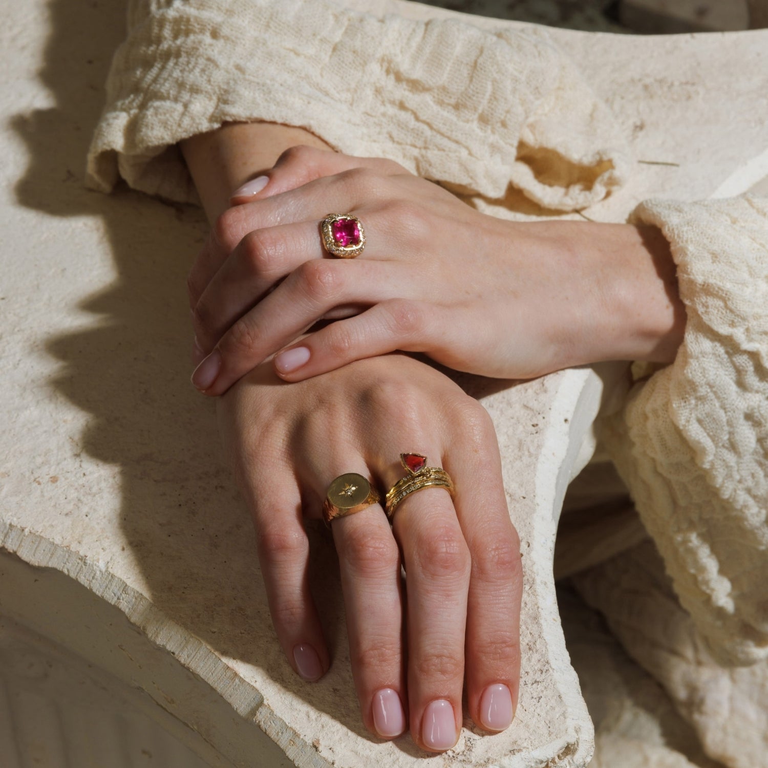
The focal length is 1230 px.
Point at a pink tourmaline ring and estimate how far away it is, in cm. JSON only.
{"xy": [342, 235], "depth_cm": 38.2}
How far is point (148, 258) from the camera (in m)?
0.468
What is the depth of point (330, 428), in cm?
36.1
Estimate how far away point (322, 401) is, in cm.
36.7
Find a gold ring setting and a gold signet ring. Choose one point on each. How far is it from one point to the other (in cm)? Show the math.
Gold ring setting: pixel (416, 480), depth ≈ 34.9 cm
Gold signet ring: pixel (348, 496), depth ≈ 34.8 cm
Difference across the image ≈ 2.0 cm
Depth difference = 34.9 − 34.8 = 0.1 cm
Straight-line distance = √(difference across the image² + depth difference²) = √(2.0² + 0.1²) = 2.0 cm
